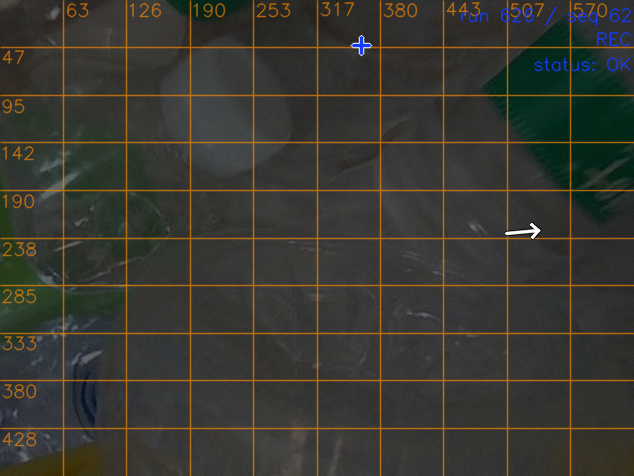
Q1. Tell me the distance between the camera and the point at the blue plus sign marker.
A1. 18.0 centimetres

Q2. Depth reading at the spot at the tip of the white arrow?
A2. 11.6 centimetres

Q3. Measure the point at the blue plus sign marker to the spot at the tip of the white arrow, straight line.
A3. 8.7 centimetres

